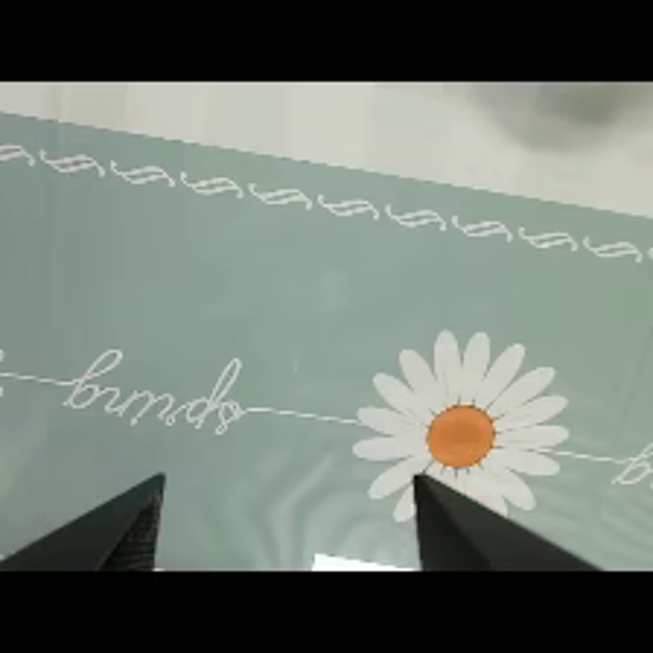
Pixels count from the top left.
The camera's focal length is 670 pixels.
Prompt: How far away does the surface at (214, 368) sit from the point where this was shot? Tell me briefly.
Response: Looks like 15.1 in.

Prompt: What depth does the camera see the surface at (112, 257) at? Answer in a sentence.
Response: The depth is 14.3 in.

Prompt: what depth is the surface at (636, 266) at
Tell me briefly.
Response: Estimated at 14.6 in.

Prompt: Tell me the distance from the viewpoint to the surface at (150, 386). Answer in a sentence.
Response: I'd estimate 15.1 in.

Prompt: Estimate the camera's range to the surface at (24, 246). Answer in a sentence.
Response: The surface at (24, 246) sits about 14.2 in away.

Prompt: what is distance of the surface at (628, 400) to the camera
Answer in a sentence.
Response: Its depth is about 15.5 in.

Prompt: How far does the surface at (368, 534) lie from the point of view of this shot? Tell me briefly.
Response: 16.4 in, roughly.

